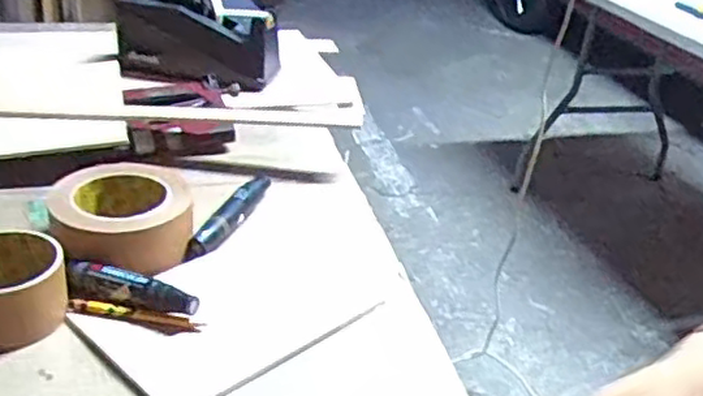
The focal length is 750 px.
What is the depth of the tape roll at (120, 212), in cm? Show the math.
Edge pixels: (49, 218), (193, 218)
Physical size across the line of sight ~ 12.1 cm
Size in pixels = 193 - 49 = 144 px
Distance = focal length * physical size / size in pixels = 750 * 12.1 / 144 = 63.0 cm
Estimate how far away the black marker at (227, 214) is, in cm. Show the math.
Edge pixels: (267, 177), (184, 262)
Physical size across the line of sight ~ 10.8 cm
Size in pixels = sqrt((267 - 184)**2 + (262 - 177)**2) = 119 px
Distance = focal length * physical size / size in pixels = 750 * 10.8 / 119 = 68.1 cm
